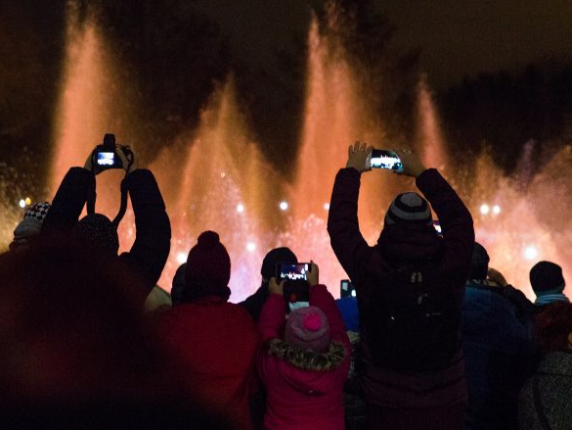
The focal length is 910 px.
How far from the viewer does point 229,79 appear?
52088 mm

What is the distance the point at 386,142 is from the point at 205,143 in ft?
47.5

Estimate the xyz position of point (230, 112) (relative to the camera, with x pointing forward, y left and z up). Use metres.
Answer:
(54.76, 3.36, 6.19)

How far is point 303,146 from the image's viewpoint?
35.9 meters

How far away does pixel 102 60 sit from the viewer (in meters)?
44.5

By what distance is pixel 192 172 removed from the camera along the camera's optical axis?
35.8 metres

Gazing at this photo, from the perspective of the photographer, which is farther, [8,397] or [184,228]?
[184,228]

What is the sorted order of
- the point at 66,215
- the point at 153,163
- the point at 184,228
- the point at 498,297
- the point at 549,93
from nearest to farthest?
the point at 66,215, the point at 498,297, the point at 184,228, the point at 153,163, the point at 549,93

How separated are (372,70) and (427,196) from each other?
177ft

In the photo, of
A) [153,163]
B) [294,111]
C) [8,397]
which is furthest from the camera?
[294,111]

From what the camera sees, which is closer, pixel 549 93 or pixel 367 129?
pixel 367 129

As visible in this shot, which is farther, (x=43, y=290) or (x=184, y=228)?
(x=184, y=228)

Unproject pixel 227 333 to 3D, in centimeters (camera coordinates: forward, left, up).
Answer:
(458, 29, -59)

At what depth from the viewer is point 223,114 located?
176ft

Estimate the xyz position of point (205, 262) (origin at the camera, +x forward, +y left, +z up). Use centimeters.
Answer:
(468, 41, -25)

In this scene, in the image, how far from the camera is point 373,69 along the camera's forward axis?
58050 mm

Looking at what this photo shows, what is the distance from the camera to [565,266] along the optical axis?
33.3 meters

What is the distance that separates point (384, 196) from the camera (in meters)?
44.3

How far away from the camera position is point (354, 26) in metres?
57.5

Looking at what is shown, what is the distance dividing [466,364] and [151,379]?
14.8 ft

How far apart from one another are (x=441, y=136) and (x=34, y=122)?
3857cm

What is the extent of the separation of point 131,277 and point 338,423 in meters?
3.50

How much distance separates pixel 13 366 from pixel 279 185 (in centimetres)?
5261
